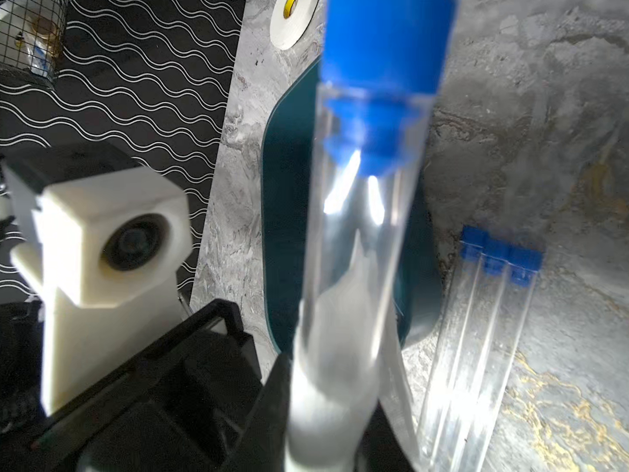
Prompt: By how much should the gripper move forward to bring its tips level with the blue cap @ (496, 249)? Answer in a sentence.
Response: For the fingertips to be even with the blue cap @ (496, 249), the arm must advance 89 mm.

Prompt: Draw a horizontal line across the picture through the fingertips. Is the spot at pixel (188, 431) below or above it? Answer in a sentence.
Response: In the picture, the spot at pixel (188, 431) is below the fingertips.

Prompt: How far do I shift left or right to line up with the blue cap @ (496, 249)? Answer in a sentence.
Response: The side-to-side move that centers the gripper on the blue cap @ (496, 249) is 107 mm to the right.

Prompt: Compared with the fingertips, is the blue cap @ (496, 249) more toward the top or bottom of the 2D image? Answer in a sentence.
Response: The blue cap @ (496, 249) is nearer the top of the 2D image than the fingertips.

